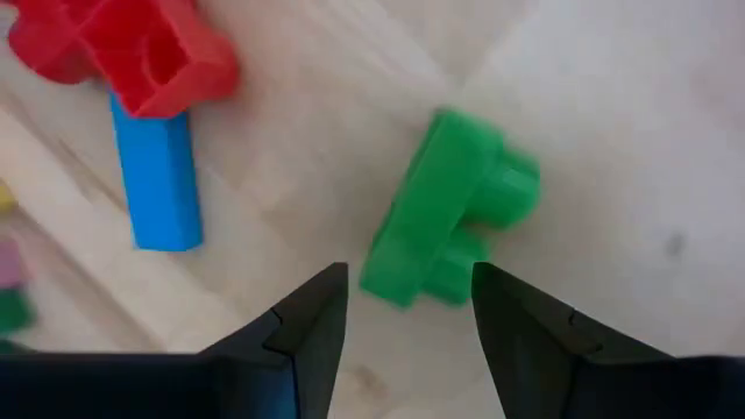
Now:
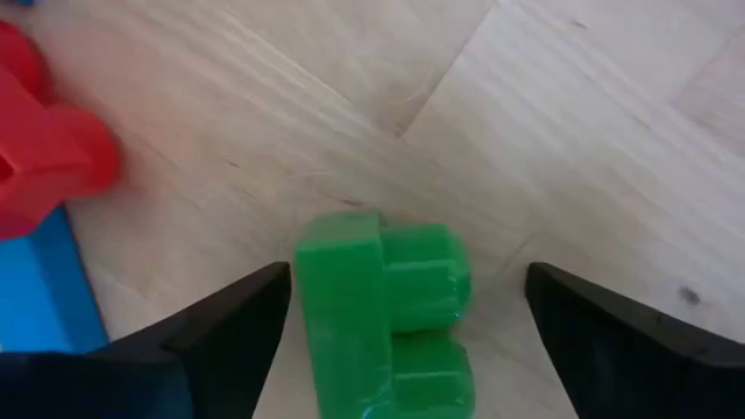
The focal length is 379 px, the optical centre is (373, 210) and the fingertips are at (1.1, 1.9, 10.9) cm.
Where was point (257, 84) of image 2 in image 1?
[360, 34]
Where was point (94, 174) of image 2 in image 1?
[221, 80]
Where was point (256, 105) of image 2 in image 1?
[355, 49]
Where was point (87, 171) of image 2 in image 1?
[224, 76]
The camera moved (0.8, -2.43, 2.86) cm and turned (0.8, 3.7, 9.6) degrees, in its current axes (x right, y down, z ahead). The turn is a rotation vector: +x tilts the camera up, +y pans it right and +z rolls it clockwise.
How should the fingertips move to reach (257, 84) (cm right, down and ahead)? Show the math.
Match in image 1: (360, 34)
Lens distortion: small
With the camera's turn undone = (360, 34) rotated by (-0.8, -3.7, -9.6) degrees = (307, 46)
Shift in x = 307 − 257 = 50 px
Pixels from centre = 307 − 373 = -66 px
Depth = (focal length × move right − pixels from centre × move ahead) ÷ shift = (379 × 0.8 − (-66) × 2.86) ÷ 50 = (303.2 − (-188.76)) ÷ 50 = 491.96 ÷ 50 = 9.8 cm
Right of the camera = (x − centre x) × depth ÷ focal length = (257 − 373) × 9.8 ÷ 379 = -3.0 cm
Down from the camera = (y − centre y) × depth ÷ focal length = (84 − 210) × 9.8 ÷ 379 = -3.3 cm
Offset = (right, down, depth) − fingertips = (-3.0, -3.3, 9.8) − (1.1, 1.9, 10.9) = (-4.1, -5.2, -1.1) cm
If I closed now, would that point be between the fingertips? no
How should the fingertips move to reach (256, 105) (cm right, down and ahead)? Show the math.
Match in image 1: (355, 49)
Lens distortion: small
With the camera's turn undone = (355, 49) rotated by (-0.8, -3.7, -9.6) degrees = (304, 61)
Shift in x = 304 − 256 = 48 px
Pixels from centre = 304 − 373 = -69 px
Depth = (focal length × move right − pixels from centre × move ahead) ÷ shift = (379 × 0.8 − (-69) × 2.86) ÷ 48 = (303.2 − (-197.34)) ÷ 48 = 500.54 ÷ 48 = 10.4 cm
Right of the camera = (x − centre x) × depth ÷ focal length = (256 − 373) × 10.4 ÷ 379 = -3.2 cm
Down from the camera = (y − centre y) × depth ÷ focal length = (105 − 210) × 10.4 ÷ 379 = -2.9 cm
Offset = (right, down, depth) − fingertips = (-3.2, -2.9, 10.4) − (1.1, 1.9, 10.9) = (-4.3, -4.8, -0.5) cm
If I closed now, would that point be between the fingertips? no
